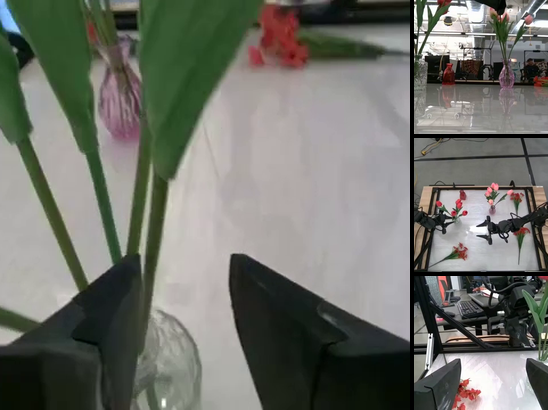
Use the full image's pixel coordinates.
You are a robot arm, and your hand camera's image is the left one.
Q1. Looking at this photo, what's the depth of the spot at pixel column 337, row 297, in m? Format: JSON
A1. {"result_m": 0.28}

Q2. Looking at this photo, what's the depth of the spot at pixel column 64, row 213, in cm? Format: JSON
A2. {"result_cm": 34}

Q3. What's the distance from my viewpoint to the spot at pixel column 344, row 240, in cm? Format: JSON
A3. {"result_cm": 32}

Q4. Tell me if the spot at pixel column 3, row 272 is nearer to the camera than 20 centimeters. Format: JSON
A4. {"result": false}

